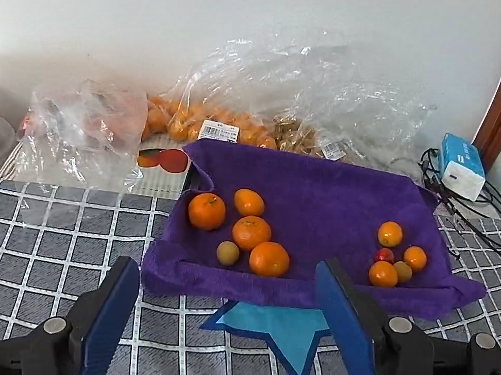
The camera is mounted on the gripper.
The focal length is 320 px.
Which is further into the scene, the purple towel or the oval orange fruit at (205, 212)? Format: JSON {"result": "purple towel"}
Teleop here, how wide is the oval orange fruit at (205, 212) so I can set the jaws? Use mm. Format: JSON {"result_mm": 40}
